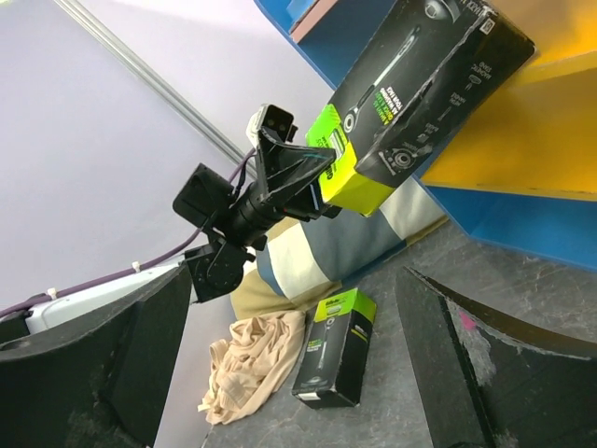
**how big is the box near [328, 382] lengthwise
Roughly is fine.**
The span of the box near [328, 382] along its longest direction is 19 centimeters.

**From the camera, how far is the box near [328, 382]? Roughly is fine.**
The estimated depth of the box near [328, 382] from the camera is 53 centimeters.

